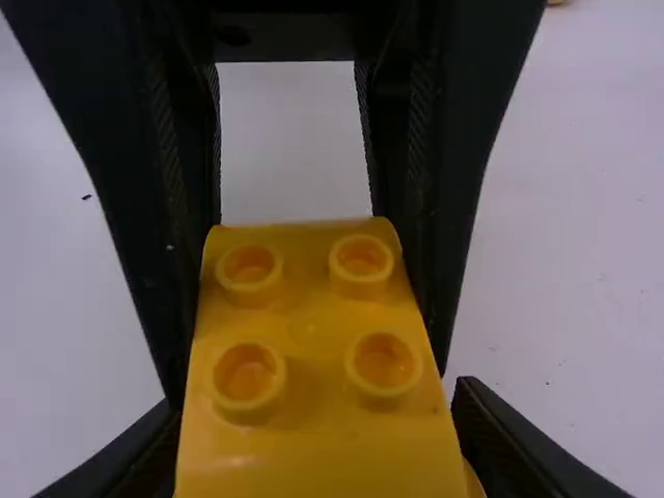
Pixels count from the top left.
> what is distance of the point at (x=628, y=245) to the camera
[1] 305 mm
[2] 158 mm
2
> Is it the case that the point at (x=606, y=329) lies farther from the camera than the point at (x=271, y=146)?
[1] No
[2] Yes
1
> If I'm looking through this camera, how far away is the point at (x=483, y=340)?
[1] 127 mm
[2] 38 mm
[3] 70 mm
1
